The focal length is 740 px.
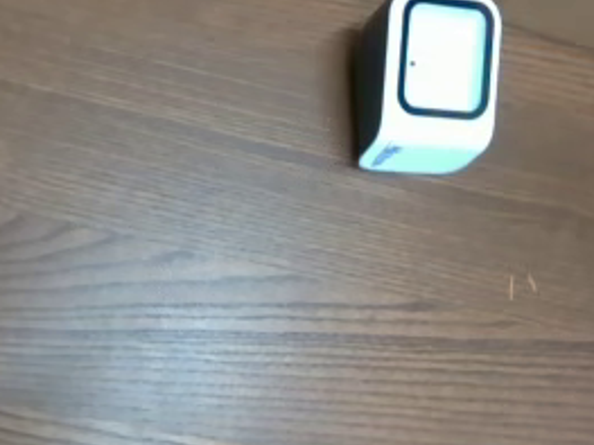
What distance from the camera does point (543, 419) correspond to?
0.579 metres

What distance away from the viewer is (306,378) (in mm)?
519

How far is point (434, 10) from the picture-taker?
0.520m

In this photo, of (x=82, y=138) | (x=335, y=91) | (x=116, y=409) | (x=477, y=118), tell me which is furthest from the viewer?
(x=335, y=91)

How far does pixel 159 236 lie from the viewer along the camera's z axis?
0.504 meters

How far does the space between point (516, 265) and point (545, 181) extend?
8.1cm

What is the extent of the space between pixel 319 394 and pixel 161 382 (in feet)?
0.364

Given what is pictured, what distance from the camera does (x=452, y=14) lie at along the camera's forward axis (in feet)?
1.723

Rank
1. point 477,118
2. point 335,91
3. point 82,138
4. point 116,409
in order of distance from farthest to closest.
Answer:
point 335,91, point 477,118, point 82,138, point 116,409

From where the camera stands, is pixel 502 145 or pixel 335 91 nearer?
pixel 335 91

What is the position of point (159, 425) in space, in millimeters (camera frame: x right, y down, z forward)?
(-90, 131, 477)

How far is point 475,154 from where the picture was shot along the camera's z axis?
1.813 ft

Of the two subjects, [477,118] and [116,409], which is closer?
[116,409]

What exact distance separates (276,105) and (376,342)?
190mm

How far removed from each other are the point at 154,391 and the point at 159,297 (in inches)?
2.42

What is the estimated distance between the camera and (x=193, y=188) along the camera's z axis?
1.708 ft

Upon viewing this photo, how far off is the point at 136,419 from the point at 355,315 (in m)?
0.171

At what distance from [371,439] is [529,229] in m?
0.217

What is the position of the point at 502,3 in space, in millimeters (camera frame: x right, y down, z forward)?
(174, -187, 632)

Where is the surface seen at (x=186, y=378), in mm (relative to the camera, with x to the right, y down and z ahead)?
(-74, 103, 490)

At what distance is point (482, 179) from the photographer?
0.610 meters

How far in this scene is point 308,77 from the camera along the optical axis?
22.63 inches

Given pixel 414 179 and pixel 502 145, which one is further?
pixel 502 145
